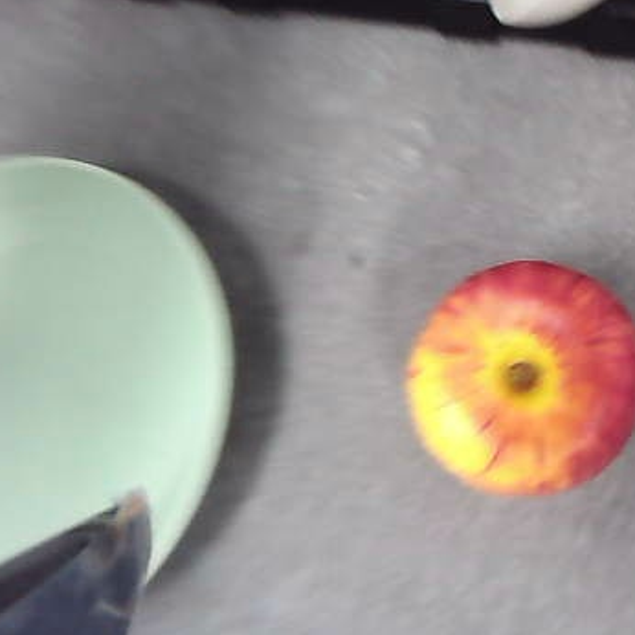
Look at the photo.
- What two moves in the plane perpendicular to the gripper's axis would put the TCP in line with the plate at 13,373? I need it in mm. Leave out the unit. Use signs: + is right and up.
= -170, -53
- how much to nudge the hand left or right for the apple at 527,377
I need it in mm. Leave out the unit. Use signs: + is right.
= +25
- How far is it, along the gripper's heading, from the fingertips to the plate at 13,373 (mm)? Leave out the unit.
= 194
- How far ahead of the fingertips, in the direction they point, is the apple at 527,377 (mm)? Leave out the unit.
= 98
